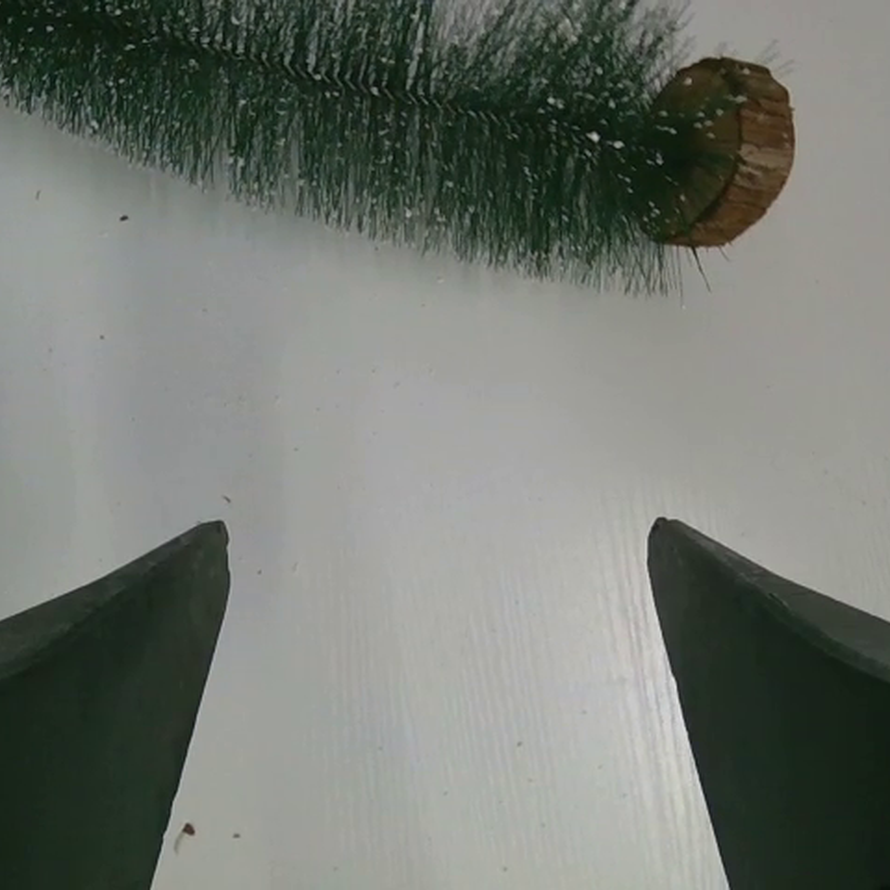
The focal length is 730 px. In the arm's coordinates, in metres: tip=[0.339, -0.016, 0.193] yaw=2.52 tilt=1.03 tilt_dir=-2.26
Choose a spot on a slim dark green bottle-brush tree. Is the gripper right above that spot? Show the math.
Slim dark green bottle-brush tree: pixel (499, 134)
Where the gripper would land: (402, 547)
Gap right in the image ≈ 0.039 m
Gap up in the image ≈ 0.171 m
Image right, in the arm's axes = (cos(yaw), sin(yaw)) = (cos(2.52), sin(2.52)) = (-0.813, 0.582)
Image up, in the arm's axes = (-sin(yaw), cos(yaw)) = (-0.582, -0.813)
Move = gap right * image right + gap up * image up = 0.039 * (-0.813, 0.582) + 0.171 * (-0.582, -0.813) = (-0.131, -0.116) m
Target = tip + move = (0.339, -0.016) + (-0.131, -0.116) = (0.208, -0.132) m
Distance to move = sqrt((-0.131)^2 + (-0.116)^2) = 0.175 m
Lined up (within 0.02 m)? 0.175 >= 0.02, so no
